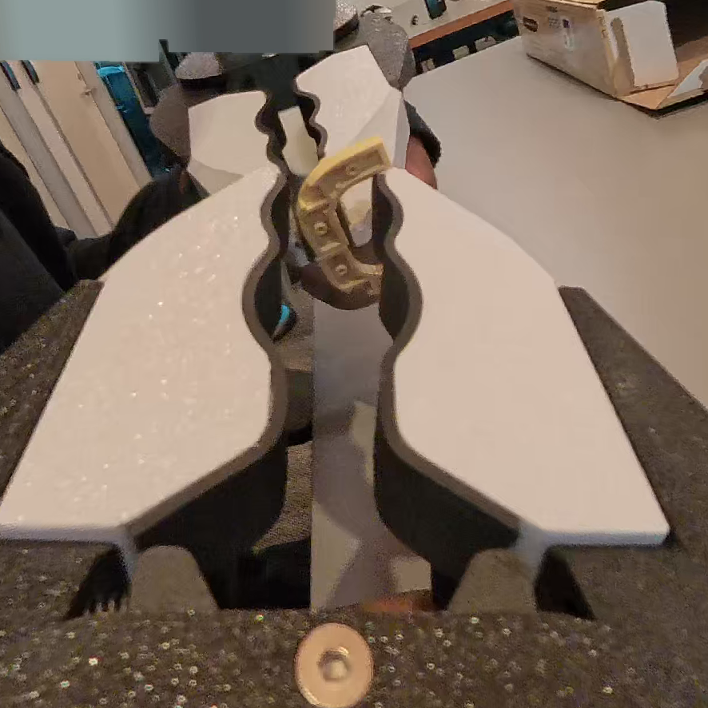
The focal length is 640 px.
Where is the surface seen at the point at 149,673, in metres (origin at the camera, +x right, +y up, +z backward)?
(-0.016, -0.023, -0.055)

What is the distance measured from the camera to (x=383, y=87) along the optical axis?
173mm

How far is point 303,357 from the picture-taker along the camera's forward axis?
6.602ft

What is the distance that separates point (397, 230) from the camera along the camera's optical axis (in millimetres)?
105

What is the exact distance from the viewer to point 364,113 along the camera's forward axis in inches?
6.48

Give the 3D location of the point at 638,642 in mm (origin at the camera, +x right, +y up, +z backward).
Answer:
(24, -23, -63)

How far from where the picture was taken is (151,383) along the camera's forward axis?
0.262 ft

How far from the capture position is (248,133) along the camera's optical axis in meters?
0.175

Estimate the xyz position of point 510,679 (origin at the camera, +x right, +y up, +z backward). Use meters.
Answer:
(0.012, -0.023, -0.056)

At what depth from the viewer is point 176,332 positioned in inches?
3.39

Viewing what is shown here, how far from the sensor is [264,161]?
16.1 centimetres

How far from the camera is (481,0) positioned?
6.340 ft
